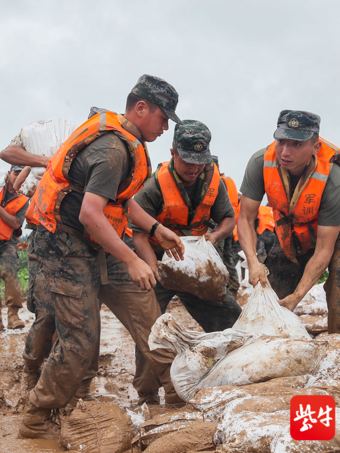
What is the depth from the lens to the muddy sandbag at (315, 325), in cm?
473.8
